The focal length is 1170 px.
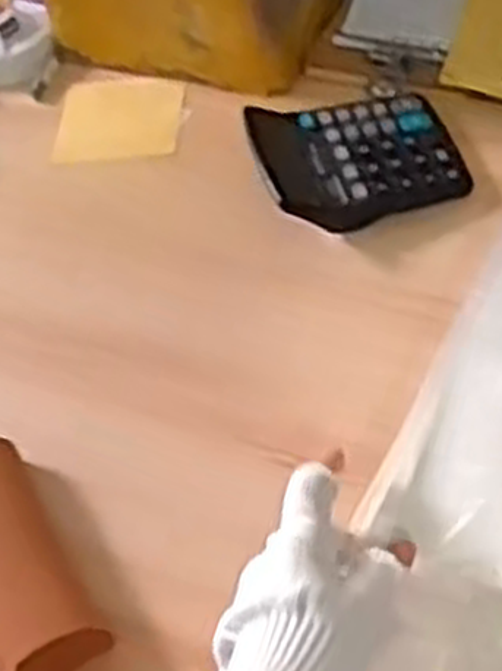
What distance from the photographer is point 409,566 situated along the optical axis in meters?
0.558

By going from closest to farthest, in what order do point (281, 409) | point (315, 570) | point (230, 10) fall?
point (315, 570) < point (281, 409) < point (230, 10)

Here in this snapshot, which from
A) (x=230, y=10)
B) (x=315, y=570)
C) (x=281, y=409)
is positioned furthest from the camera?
(x=230, y=10)

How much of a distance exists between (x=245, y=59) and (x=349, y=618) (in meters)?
0.536

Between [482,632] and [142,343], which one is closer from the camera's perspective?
[482,632]

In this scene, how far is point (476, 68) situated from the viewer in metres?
0.867

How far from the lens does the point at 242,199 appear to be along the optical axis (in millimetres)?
864

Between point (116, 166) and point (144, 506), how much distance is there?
31.9cm

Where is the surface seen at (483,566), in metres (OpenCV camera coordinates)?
(0.114, 0.113, 0.564)

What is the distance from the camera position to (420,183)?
0.830m

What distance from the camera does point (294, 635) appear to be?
0.495 meters

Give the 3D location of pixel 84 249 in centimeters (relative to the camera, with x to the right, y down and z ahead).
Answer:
(-12.0, -6.1, 84.9)

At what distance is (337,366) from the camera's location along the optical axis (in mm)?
753

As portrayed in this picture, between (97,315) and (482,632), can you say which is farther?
(97,315)

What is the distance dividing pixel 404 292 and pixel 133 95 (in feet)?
1.055

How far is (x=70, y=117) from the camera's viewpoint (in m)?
0.981

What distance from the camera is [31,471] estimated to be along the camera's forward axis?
720 millimetres

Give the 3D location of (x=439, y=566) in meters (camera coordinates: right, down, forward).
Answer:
(0.093, 0.114, 0.570)

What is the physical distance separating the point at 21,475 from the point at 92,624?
0.109 metres

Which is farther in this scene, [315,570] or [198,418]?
[198,418]

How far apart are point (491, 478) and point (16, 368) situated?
13.56 inches

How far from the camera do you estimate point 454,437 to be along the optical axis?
0.620 meters

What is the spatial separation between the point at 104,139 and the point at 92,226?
0.367ft
